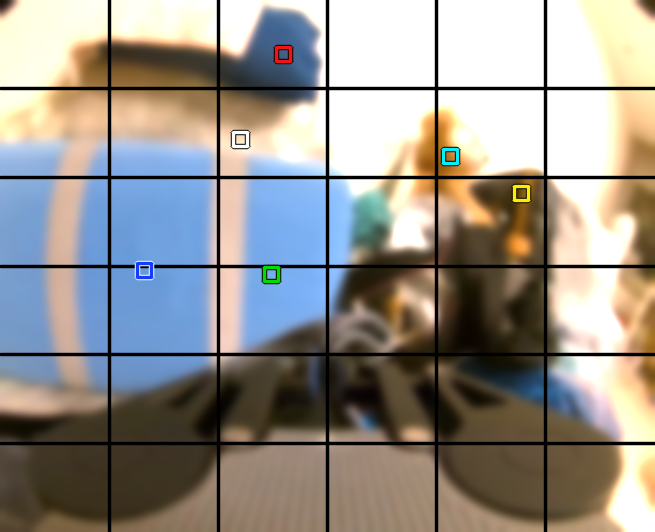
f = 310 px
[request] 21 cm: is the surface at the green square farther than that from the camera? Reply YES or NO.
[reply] YES
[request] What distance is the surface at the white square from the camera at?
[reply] ~41.6 cm
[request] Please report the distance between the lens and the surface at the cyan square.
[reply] ~64.1 cm
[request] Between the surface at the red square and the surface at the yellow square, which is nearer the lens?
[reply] The surface at the red square
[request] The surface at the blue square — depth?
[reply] ~29.9 cm
